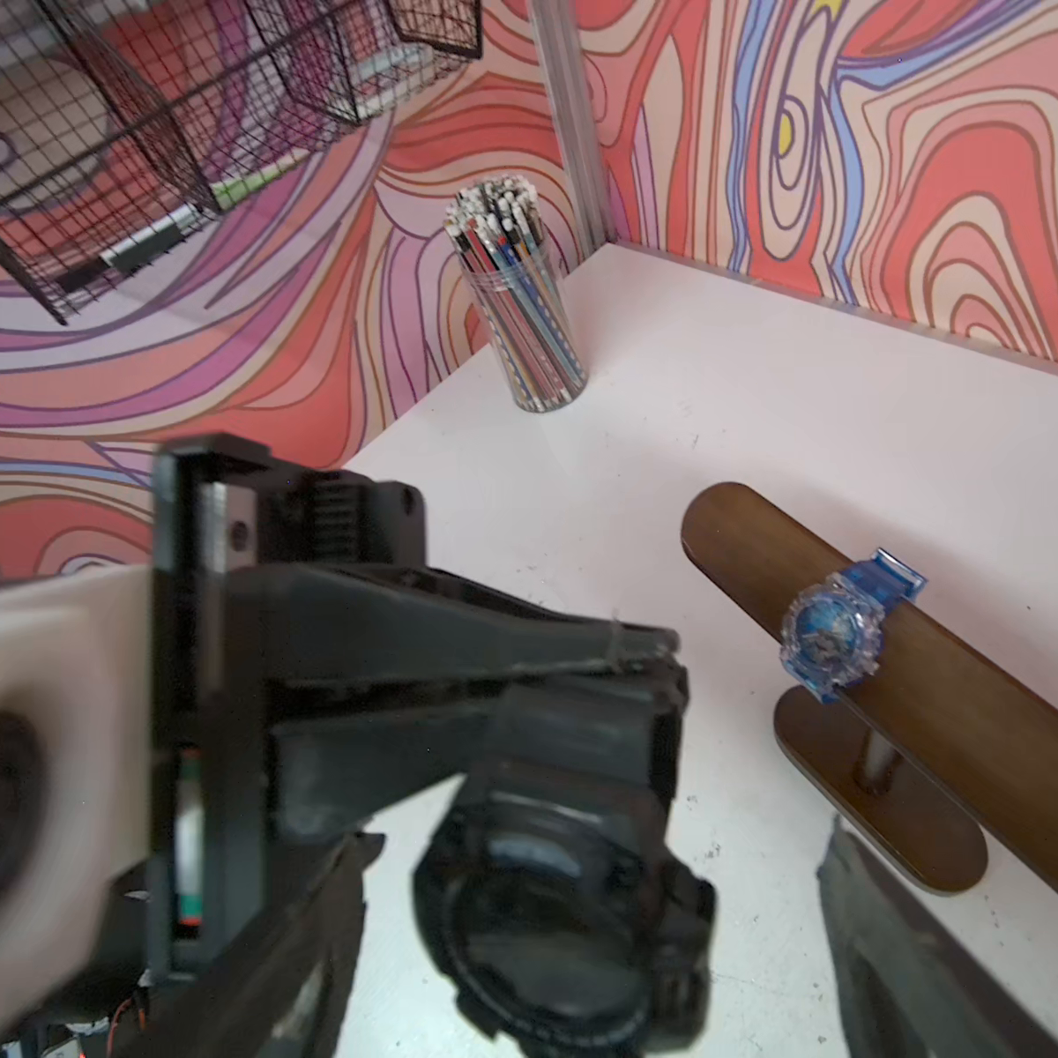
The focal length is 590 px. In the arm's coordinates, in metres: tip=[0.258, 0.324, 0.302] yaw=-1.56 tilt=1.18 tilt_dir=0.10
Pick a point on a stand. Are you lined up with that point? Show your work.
Stand: at (1017, 734)
Spot straight below the gripper: (600, 865)
Error right in the picture ≈ 0.125 m
Error up in the picture ≈ 0.063 m
Picture right, in the arm's axes = (cos(yaw), sin(yaw)) = (cos(-1.56), sin(-1.56)) = (0.011, -1.000)
Picture up, in the arm's axes = (-sin(yaw), cos(yaw)) = (1.000, 0.011)
Move = error right · picture right + error up · picture up = 0.125 · (0.011, -1.000) + 0.063 · (1.000, 0.011) = (0.064, -0.124) m
Target = tip + move = (0.258, 0.324) + (0.064, -0.124) = (0.322, 0.200) m
Length of the move = √(0.064² + (-0.124)²) = 0.140 m
Lined up (within 0.02 m)? 0.140 ≥ 0.02, so no
